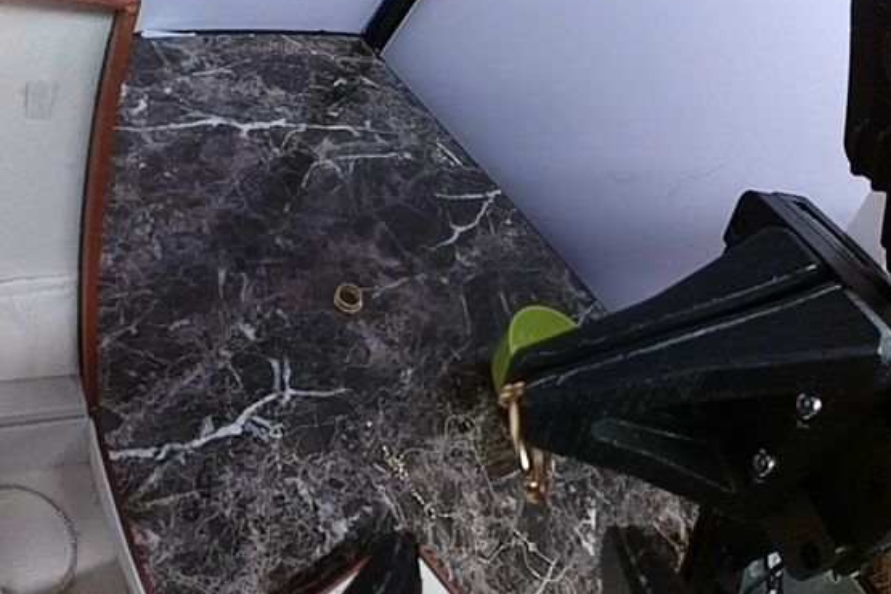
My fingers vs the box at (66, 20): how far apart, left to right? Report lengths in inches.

5.1 in to the left.

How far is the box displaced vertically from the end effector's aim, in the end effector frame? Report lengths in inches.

4.1 in up.

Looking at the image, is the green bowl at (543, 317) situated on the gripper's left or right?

Right.

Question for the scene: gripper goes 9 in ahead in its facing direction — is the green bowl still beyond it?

Yes.

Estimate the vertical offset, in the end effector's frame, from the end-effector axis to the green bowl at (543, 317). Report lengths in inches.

5.7 in down.

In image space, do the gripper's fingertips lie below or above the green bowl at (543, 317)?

Below.

